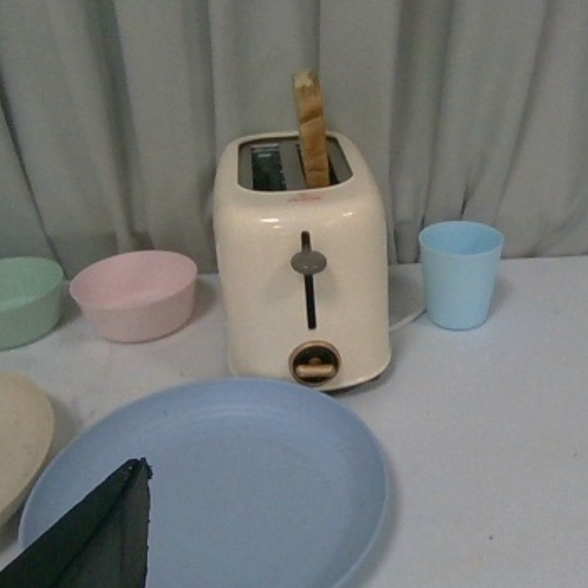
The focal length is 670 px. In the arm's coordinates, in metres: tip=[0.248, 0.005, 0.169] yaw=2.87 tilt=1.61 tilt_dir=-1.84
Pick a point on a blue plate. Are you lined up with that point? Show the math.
Blue plate: pixel (215, 508)
Going straight down, the gripper lands: below the image
Gap right in the image ≈ -0.100 m
Gap up in the image ≈ 0.246 m
Image right, in the arm's axes = (cos(yaw), sin(yaw)) = (cos(2.87), sin(2.87)) = (-0.963, 0.268)
Image up, in the arm's axes = (-sin(yaw), cos(yaw)) = (-0.268, -0.963)
Move = gap right × image right + gap up × image up = -0.100 × (-0.963, 0.268) + 0.246 × (-0.268, -0.963) = (0.030, -0.264) m
New position = tip + move = (0.248, 0.005) + (0.030, -0.264) = (0.278, -0.259) m
Length of the move = √(0.030² + (-0.264)²) = 0.266 m
Lined up (within 0.02 m)? 0.266 ≥ 0.02, so no
